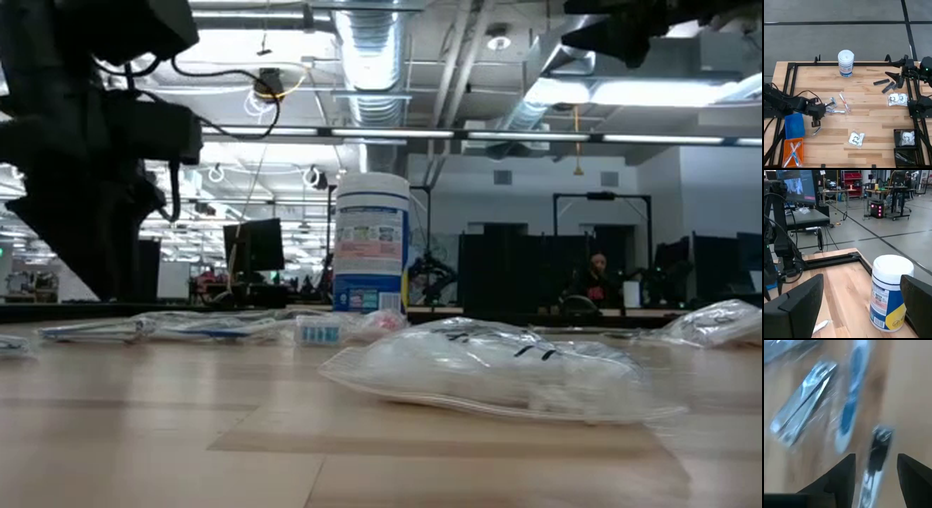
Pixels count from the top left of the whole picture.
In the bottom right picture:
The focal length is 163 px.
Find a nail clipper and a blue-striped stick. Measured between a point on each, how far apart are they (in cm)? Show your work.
Nail clipper: at (801, 399), depth ≈ 14.0 cm
Blue-striped stick: at (851, 403), depth ≈ 13.9 cm
Offset across the image ≈ 4.3 cm
Depth offset = 14.0 − 13.9 = 0.1 cm
Distance = √(offset across the image² + depth offset²) = √(4.3² + 0.1²) = 4.3 cm
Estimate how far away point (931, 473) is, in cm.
7.5
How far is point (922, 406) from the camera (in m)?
0.14
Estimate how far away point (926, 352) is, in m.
0.14
